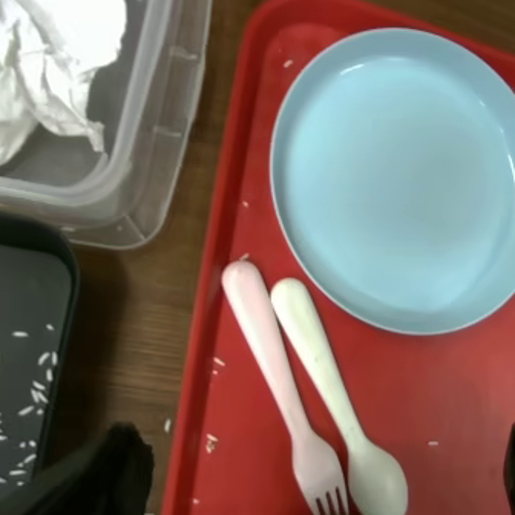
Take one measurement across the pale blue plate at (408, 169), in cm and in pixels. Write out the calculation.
Actual size ≈ 18.5 cm
Opposite edges: (410, 31), (410, 333)
Apparent size = 333 - 31 = 302 px
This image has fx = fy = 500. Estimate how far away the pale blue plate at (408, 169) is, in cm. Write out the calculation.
Depth = focal length * actual size / apparent size = 500 * 18.5 / 302 = 30.6 cm
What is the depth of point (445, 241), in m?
0.318
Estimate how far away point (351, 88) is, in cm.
30.6
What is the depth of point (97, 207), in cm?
17.1
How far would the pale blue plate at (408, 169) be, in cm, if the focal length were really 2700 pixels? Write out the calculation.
Depth = focal length * actual size / apparent size = 2700 * 18.5 / 302 = 165.4 cm
